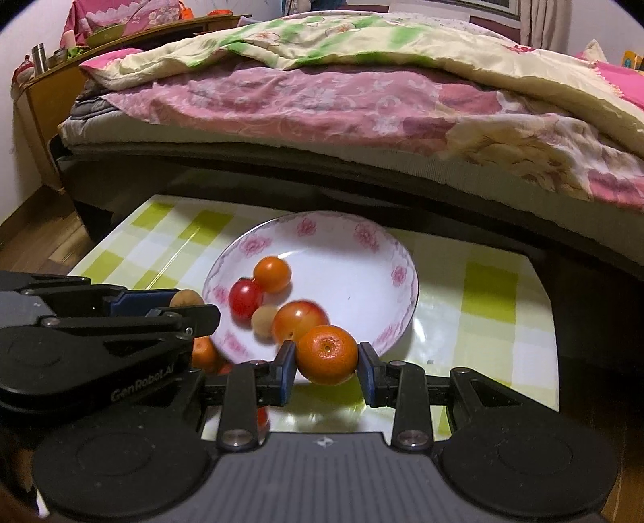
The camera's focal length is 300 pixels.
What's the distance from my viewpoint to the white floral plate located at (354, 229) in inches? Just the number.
11.7
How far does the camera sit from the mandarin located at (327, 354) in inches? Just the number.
5.2
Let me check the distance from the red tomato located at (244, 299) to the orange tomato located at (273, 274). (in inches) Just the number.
1.3
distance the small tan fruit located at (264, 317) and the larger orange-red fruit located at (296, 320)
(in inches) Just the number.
1.5
